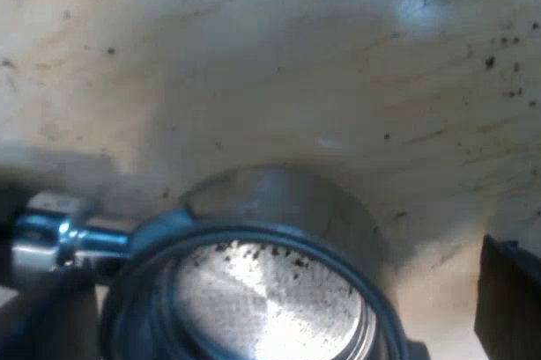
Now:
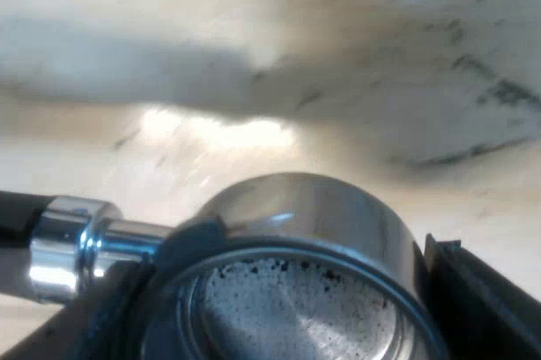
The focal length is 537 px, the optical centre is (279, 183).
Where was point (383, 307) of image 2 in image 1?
moved
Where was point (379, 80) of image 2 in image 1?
[529, 210]
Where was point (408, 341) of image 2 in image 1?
moved
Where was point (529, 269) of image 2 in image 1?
out of view
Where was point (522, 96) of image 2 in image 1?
out of view
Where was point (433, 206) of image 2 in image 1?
out of view
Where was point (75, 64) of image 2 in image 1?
hidden
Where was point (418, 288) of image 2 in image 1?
on the gripper
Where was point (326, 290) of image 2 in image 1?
moved
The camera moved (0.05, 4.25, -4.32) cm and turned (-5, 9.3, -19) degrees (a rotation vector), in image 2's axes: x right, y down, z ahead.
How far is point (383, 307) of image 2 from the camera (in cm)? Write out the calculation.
Same point in image 1: it moved, so can't triangulate
Depth by eye ≈ 11.0 cm
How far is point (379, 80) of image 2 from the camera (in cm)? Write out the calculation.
Same point in image 1: (529, 210)
Lens distortion: small
Corrected for the turn = (529, 210) rotated by (5, -9.3, 19) degrees = (417, 225)
Disparity in y = 225 − 80 = 145 px
Pixels from centre = 225 − 183 = 42 px
Depth = (focal length × move down − pixels from centre × move ahead) / disparity = (537 × 4.25 − 42 × (-4.32)) / 145 = (2282.25 − (-181.44)) / 145 = 2463.69 / 145 = 17.0 cm
